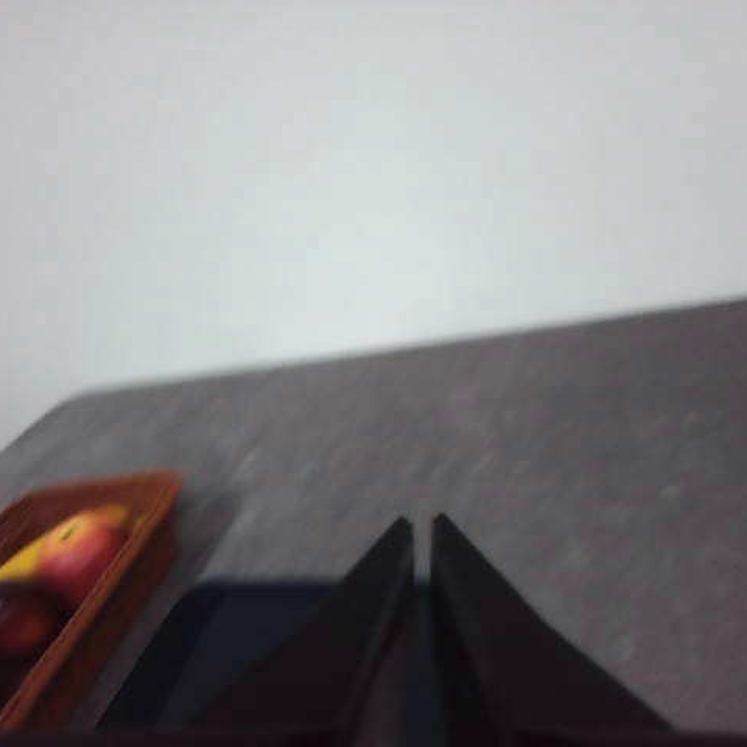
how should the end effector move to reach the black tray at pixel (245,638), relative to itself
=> Expressed in the hand's own frame, the displacement to the black tray at pixel (245,638) is 4.9 inches left, 11.4 inches down and 11.7 inches forward.
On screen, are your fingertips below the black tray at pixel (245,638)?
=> No.
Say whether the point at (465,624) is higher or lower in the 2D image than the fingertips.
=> In the 2D image, the point at (465,624) appears lower than the fingertips.
